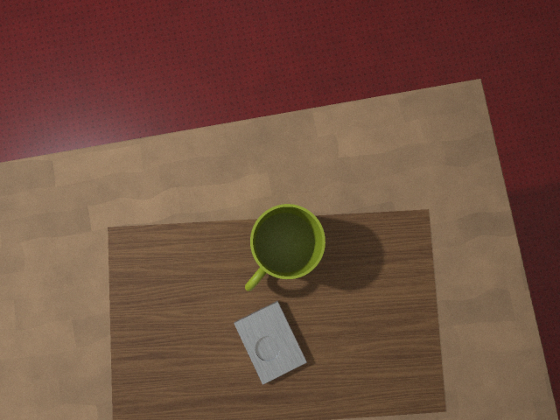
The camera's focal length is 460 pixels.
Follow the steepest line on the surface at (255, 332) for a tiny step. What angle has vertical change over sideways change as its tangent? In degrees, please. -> 0 degrees
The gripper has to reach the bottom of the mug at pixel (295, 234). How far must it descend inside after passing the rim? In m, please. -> 0.084 m
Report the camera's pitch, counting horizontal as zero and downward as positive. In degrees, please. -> 85 degrees
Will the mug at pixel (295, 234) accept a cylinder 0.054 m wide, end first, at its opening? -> Yes
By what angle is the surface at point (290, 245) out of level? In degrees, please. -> 0 degrees
